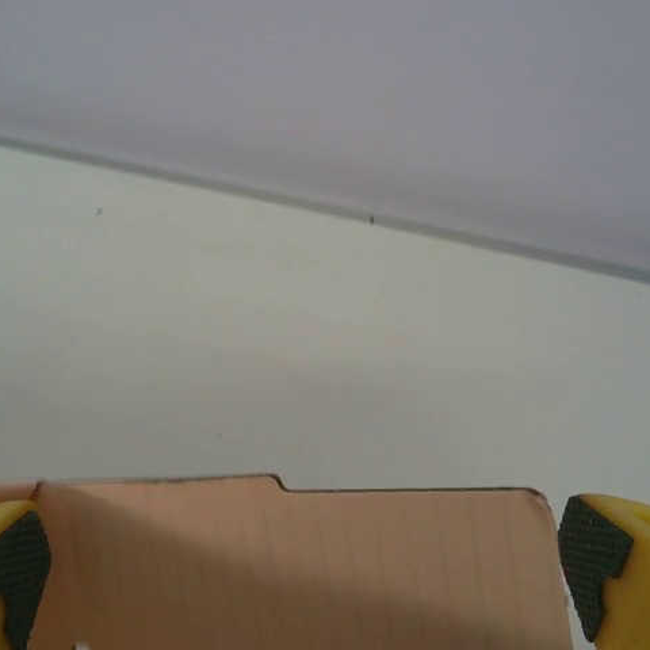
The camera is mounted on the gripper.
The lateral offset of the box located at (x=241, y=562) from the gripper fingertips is 1.1 cm left.
